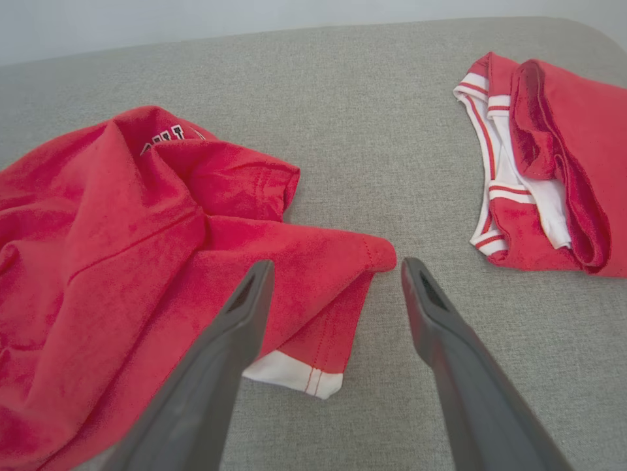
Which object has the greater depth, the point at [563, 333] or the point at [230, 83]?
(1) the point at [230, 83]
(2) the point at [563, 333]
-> 1
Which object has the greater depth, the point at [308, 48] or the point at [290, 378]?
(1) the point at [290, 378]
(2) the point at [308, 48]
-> 2
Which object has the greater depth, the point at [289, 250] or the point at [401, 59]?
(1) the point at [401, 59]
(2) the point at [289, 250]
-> 1
